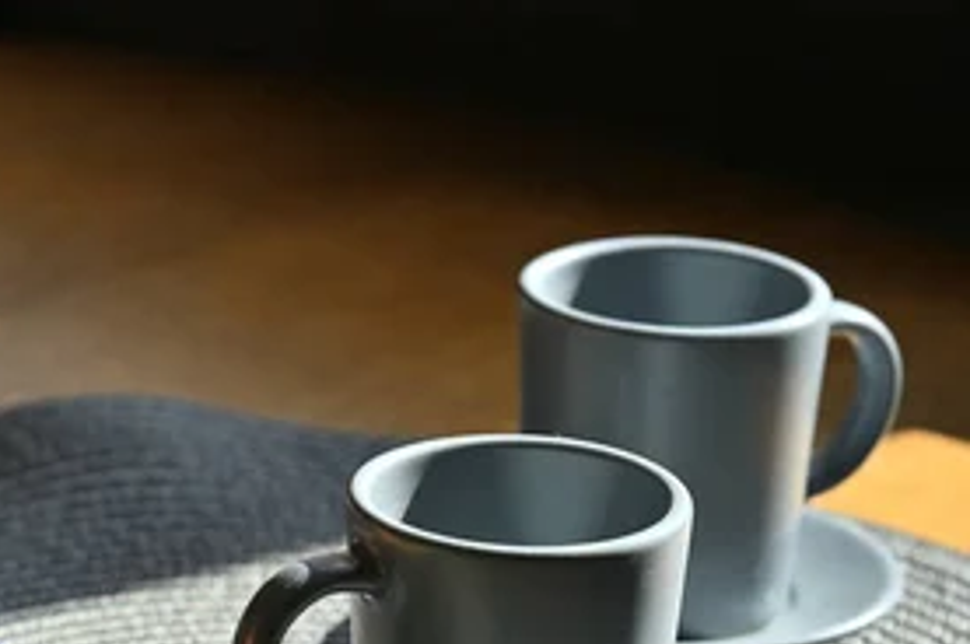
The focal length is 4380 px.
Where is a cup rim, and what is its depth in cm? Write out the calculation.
Pixel: (527, 551)
Edge pixels: (351, 484), (691, 512)
Apparent span = √((691 - 351)² + (512 - 484)²) = 341 px
True span ≈ 6.9 cm
Distance from the camera = focal length · true span / apparent span = 4380 · 6.9 / 341 = 88.6 cm
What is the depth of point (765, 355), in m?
0.989
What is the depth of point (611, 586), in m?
0.870
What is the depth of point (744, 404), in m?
0.995
